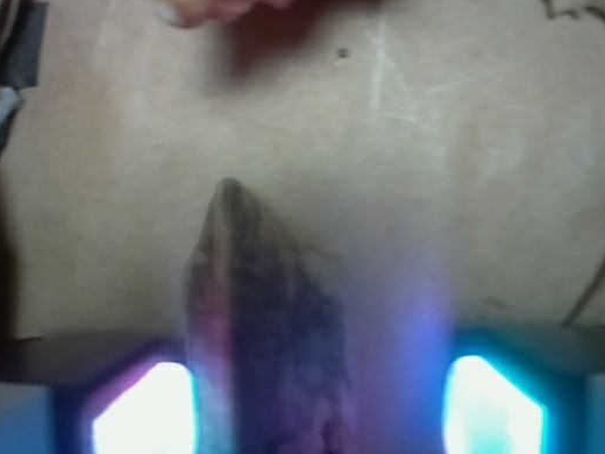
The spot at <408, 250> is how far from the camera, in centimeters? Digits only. 6.0
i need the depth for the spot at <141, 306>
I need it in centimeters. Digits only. 6.3
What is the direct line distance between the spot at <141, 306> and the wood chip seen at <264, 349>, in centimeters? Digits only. 2.3
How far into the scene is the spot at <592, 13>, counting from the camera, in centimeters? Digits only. 5.3
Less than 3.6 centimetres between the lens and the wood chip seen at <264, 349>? No.
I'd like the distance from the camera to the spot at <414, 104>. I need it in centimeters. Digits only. 5.7
